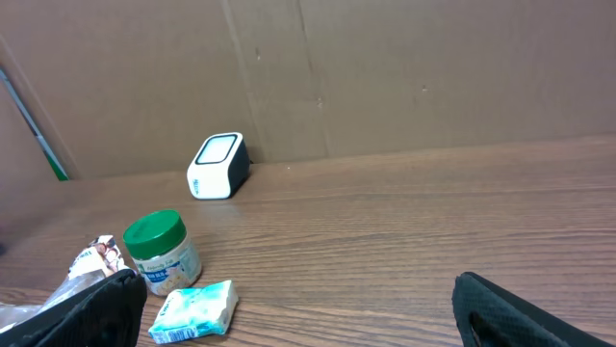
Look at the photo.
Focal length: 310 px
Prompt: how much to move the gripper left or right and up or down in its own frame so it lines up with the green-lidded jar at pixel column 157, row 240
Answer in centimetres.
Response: left by 16.4 and down by 13.9

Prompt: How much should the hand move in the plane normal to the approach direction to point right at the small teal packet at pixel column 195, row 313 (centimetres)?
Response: left by 10.7 and down by 17.9

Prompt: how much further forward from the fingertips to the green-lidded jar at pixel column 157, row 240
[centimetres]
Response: 20.7

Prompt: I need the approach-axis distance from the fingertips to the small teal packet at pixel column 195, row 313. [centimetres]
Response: 14.5

